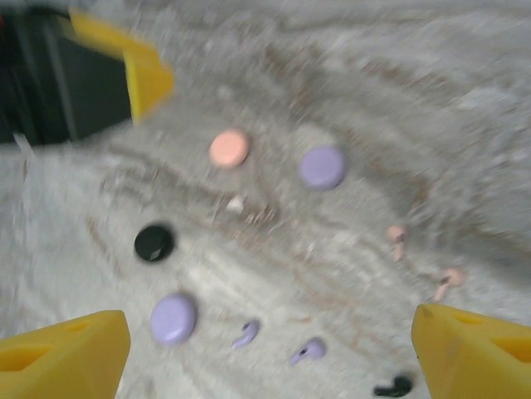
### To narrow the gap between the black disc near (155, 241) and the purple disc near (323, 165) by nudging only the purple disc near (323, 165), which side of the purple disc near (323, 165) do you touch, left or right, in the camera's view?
Right

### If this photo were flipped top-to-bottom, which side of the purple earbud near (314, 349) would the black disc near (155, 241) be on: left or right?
Left

